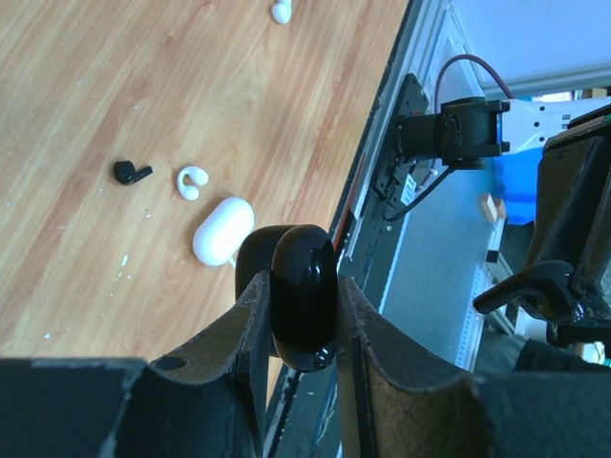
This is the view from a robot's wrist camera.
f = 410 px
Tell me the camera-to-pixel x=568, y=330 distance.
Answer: The estimated depth of pixel x=568, y=330 from the camera is 101.2 cm.
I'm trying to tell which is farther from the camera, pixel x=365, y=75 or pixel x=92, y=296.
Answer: Looking at pixel x=365, y=75 and pixel x=92, y=296, the one further back is pixel x=365, y=75.
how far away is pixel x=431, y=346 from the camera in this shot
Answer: The depth of pixel x=431, y=346 is 73.6 cm.
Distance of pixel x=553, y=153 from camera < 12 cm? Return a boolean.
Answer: false
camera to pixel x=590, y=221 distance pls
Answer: The camera is separated from pixel x=590, y=221 by 12.9 cm.
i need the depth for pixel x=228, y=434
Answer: The range from the camera to pixel x=228, y=434 is 6.0 cm.
